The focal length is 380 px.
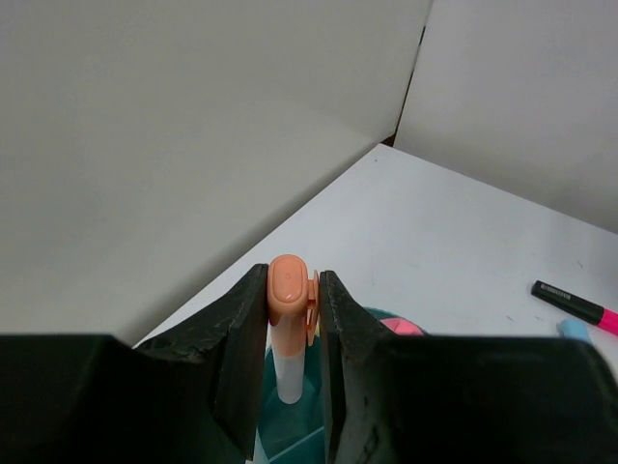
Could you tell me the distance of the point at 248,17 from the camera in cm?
29.5

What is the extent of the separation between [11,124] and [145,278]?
176 mm

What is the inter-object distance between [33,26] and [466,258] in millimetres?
487

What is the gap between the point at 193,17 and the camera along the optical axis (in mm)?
253

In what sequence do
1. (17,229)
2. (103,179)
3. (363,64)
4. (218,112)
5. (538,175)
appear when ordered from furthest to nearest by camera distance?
(538,175)
(363,64)
(218,112)
(103,179)
(17,229)

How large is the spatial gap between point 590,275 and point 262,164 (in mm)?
458

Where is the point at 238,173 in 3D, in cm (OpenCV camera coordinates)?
(-7.2, -6.3, 38.8)

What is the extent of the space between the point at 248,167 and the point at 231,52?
0.407 feet

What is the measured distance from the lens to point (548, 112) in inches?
23.56

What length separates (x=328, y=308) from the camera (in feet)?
0.335

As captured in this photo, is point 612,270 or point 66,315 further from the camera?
point 612,270

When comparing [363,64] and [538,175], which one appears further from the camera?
[538,175]

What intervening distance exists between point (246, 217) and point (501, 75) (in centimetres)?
48.0

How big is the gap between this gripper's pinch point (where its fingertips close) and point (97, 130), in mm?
170

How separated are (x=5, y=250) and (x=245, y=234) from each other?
0.264 meters

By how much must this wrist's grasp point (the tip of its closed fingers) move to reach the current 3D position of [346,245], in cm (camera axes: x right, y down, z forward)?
(5.4, -0.4, 34.6)

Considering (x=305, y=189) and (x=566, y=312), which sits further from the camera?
(x=305, y=189)

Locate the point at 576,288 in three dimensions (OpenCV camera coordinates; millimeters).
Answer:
(343, 68, 480)

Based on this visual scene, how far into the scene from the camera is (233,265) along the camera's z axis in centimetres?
44.3

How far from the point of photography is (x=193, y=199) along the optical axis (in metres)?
0.345

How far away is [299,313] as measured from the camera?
132 mm

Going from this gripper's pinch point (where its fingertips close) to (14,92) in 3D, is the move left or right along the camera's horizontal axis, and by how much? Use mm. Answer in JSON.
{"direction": "left", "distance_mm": 139}

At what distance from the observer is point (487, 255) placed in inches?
20.08

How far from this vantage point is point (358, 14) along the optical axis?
43.7 cm

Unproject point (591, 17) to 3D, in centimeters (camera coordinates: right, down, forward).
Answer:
(38.7, -29.8, 51.5)

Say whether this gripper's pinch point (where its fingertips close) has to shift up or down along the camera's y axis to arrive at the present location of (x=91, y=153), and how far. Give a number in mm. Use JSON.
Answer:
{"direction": "up", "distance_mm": 68}

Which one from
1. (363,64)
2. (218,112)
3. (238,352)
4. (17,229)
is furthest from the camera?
(363,64)
